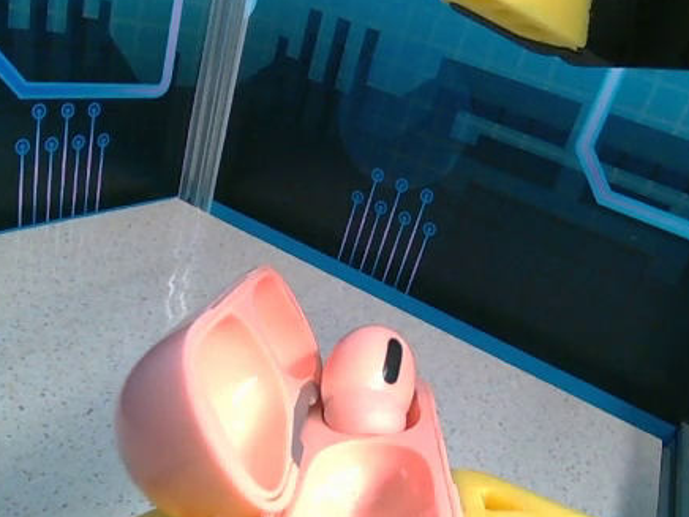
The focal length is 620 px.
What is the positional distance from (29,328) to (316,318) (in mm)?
288

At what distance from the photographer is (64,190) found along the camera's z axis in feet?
2.491

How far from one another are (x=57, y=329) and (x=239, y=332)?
0.529m

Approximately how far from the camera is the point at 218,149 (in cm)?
92.0

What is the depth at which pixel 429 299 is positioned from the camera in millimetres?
820

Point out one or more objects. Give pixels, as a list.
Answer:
- lid (209,400)

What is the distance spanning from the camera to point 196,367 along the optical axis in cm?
6.2

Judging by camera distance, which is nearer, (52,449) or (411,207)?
(52,449)

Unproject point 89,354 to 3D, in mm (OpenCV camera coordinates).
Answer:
(-218, 83, 527)

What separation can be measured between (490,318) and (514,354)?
55mm

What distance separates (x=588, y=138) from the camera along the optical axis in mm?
682

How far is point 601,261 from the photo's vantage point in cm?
70.3

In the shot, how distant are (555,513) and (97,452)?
0.424 m

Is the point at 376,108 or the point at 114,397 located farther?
the point at 376,108

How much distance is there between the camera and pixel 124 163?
827 millimetres

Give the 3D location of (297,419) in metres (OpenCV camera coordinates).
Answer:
(-0.006, 0.022, 0.082)

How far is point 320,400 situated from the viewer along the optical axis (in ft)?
0.304
